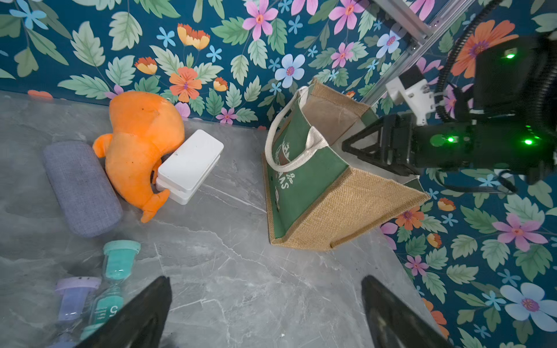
est. length of the grey fabric roll = 6.0 inches
the white box long side = 5.3 inches
farther object (the white box | the grey fabric roll) = the white box
